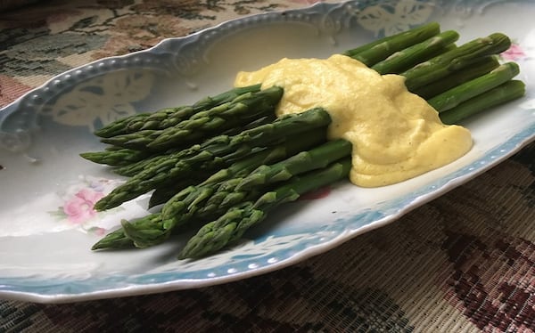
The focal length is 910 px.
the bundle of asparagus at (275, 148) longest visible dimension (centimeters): 17.2
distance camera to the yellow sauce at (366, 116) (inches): 14.2
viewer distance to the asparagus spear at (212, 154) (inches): 13.6
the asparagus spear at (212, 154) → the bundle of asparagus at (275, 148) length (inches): 1.0
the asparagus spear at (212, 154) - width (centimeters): 1.0
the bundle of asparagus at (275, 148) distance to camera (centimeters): 35.3
